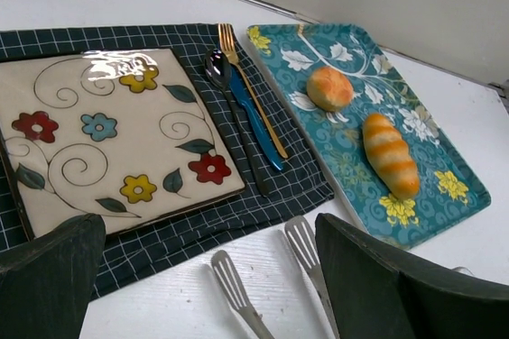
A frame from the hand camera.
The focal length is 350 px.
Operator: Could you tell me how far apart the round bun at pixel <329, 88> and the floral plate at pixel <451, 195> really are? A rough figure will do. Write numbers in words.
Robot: two hundred thirty-nine millimetres
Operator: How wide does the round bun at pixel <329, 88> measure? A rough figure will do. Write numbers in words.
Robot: sixty-four millimetres
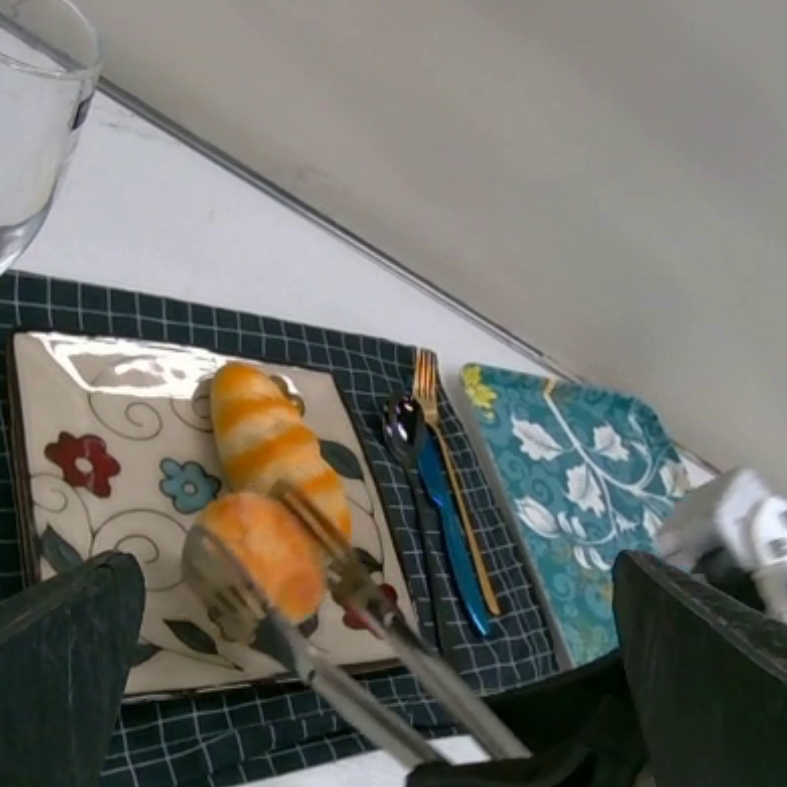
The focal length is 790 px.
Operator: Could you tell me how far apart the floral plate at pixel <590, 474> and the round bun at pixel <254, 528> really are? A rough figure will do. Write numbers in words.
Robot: four hundred millimetres
